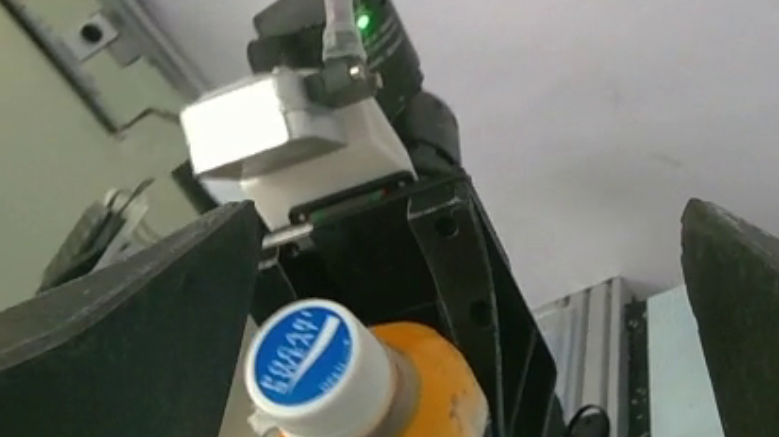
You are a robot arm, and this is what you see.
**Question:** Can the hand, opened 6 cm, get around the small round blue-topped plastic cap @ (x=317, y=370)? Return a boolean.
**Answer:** true

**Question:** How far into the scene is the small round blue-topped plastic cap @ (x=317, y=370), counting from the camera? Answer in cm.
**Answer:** 17.5 cm

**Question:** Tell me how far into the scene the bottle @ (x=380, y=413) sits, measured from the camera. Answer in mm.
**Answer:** 185 mm

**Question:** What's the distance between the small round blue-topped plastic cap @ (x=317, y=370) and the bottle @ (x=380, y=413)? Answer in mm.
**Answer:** 22 mm

